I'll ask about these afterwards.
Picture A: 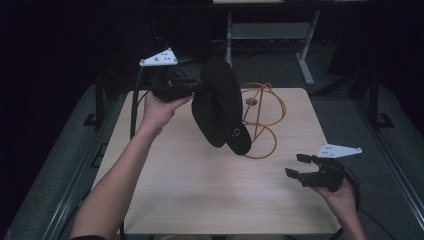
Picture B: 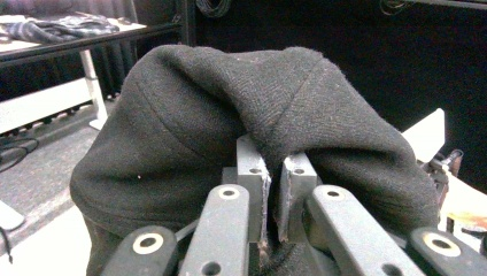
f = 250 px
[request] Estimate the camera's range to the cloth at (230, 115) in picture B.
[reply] The cloth at (230, 115) in picture B sits about 4.0 inches away.
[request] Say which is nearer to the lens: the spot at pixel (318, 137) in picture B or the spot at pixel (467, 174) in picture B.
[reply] The spot at pixel (318, 137) in picture B is closest.
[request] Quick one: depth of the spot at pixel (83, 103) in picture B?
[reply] Estimated at 80.8 inches.
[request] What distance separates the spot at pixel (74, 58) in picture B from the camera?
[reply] Roughly 63.7 inches from the viewpoint.
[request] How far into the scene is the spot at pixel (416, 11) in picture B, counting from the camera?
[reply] About 38.8 inches.
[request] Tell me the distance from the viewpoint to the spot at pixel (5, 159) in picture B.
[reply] That's 58.7 inches.
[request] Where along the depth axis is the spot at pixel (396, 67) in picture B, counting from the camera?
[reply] It's roughly 44.1 inches from the lens.
